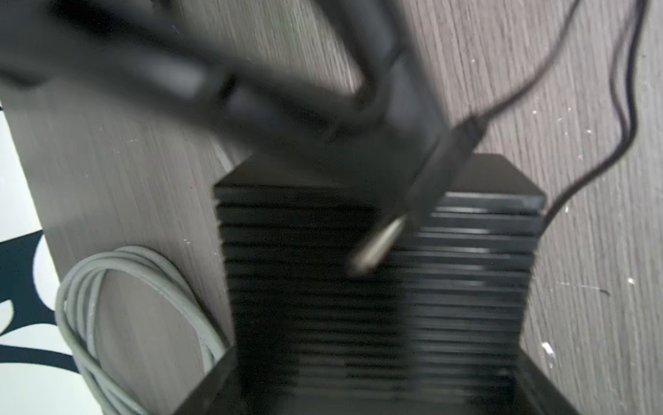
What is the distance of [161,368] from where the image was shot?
32.4cm

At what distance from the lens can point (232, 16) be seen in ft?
0.591

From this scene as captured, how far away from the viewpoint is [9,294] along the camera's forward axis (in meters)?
0.385

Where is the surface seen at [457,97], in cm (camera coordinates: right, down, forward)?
(5.7, -4.7, 13.3)

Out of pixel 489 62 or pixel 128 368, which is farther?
pixel 128 368

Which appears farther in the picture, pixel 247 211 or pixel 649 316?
pixel 649 316

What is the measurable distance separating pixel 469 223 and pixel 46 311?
1.625 ft

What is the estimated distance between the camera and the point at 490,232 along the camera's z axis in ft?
0.200

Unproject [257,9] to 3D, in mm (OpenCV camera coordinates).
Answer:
(-40, -103, 171)

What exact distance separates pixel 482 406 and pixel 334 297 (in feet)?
0.146

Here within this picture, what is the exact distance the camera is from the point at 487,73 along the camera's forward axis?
12.5 centimetres

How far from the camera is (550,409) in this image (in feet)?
0.208

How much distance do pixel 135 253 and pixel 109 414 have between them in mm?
165

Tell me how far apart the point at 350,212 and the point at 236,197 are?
0.077 ft

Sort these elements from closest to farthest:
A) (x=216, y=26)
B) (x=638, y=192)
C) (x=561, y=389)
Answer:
(x=638, y=192) → (x=561, y=389) → (x=216, y=26)

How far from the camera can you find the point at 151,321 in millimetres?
311

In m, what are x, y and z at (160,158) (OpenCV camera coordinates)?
(-0.123, -0.036, 0.246)

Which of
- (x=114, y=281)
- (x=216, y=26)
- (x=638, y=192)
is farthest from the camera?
(x=114, y=281)

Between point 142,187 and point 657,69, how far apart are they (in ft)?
1.035

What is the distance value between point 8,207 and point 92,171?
161 mm

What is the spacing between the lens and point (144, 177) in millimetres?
262

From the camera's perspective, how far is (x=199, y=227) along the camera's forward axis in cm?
24.7

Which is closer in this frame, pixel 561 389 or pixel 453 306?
pixel 453 306
